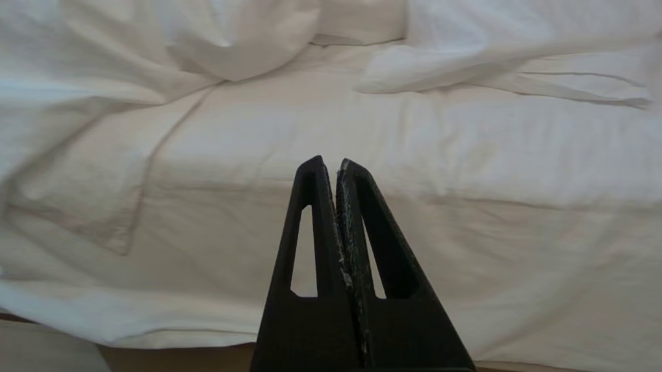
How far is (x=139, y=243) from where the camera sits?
0.46 m

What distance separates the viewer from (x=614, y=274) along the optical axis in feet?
1.35

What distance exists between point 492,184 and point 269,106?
226mm

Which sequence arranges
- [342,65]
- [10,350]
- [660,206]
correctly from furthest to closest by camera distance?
[10,350]
[342,65]
[660,206]

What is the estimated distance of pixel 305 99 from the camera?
0.44 meters

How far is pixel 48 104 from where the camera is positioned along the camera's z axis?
379 millimetres

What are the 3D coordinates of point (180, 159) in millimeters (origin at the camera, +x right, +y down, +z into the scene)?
(-147, -26, 404)

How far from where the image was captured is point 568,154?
0.40m

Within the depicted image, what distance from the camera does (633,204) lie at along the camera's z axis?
15.05 inches

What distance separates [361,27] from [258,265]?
316 millimetres

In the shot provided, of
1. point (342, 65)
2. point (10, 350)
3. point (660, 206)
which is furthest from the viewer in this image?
point (10, 350)

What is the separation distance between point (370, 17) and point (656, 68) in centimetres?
33.7

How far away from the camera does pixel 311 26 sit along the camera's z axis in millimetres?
451

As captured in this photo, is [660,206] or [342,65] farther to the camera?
[342,65]

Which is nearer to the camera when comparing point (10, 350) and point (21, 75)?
point (21, 75)

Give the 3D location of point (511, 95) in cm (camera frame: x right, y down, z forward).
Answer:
(18.7, -9.4, 45.3)

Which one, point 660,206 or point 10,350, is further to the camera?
point 10,350

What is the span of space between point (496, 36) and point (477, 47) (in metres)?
0.03

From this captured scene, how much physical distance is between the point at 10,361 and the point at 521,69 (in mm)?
1000

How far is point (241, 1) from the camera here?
1.279 feet

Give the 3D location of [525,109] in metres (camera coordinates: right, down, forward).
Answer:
(0.194, -0.077, 0.436)

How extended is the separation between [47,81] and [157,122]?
4.34 inches

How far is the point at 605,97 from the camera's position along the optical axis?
0.43 metres
